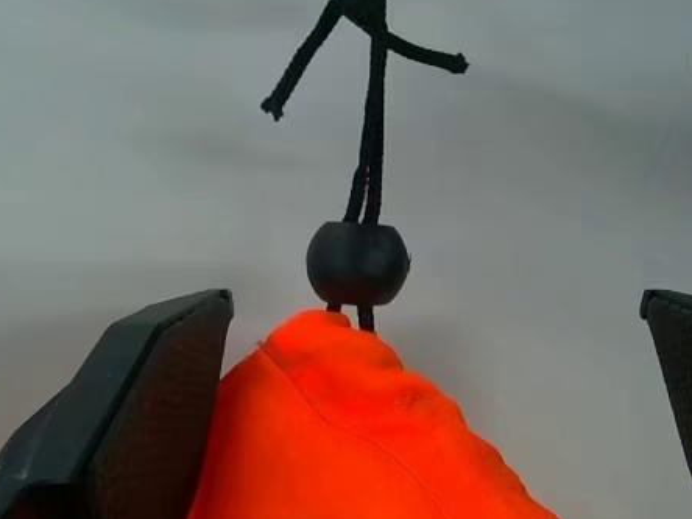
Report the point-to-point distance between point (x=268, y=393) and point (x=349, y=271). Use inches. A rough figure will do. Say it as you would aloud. One inch.
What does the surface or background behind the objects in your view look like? A plain, pale grey surface
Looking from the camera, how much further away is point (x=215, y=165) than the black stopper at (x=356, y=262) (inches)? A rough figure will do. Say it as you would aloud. Two inches.
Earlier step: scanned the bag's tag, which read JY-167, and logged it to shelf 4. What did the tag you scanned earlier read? JY-167
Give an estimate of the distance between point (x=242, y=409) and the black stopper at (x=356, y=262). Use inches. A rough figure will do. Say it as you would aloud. One inch.
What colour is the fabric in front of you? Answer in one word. Orange
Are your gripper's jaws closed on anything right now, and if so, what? No, they're open
